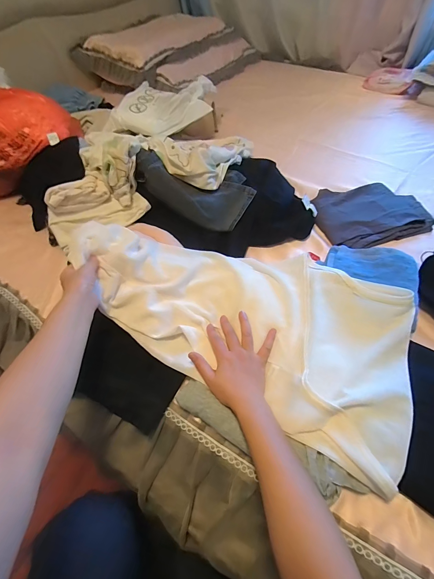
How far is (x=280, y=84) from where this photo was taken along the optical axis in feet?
4.571

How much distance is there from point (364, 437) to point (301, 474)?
0.375 ft

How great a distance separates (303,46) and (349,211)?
1363 millimetres

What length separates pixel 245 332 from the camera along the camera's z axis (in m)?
0.515

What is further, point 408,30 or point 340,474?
point 408,30

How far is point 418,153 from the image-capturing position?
0.953 metres

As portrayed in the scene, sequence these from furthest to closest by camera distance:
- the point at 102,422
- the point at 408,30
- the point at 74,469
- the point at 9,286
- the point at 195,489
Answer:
the point at 408,30, the point at 74,469, the point at 9,286, the point at 102,422, the point at 195,489

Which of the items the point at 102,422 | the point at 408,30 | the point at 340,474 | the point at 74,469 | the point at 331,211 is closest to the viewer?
the point at 340,474

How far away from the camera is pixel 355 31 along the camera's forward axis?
137.0 cm

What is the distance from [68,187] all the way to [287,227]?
527mm

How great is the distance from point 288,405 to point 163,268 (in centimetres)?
34.5

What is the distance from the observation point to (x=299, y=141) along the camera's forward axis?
104.5 cm

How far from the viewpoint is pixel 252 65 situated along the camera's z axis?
1517 mm

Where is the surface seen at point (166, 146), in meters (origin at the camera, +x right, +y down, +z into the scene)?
(-0.124, -0.351, 0.715)

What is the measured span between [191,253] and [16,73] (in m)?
1.179

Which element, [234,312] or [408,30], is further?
[408,30]

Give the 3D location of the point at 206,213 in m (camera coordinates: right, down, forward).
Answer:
(-0.027, -0.190, 0.721)

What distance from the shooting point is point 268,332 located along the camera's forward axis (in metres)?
0.522

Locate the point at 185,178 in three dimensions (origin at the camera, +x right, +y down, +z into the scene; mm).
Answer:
(-79, -278, 728)

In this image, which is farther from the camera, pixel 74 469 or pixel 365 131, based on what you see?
pixel 365 131

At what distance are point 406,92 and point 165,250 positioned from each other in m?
1.337

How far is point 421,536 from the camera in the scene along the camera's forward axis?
379 millimetres

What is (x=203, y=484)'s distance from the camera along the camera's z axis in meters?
0.485
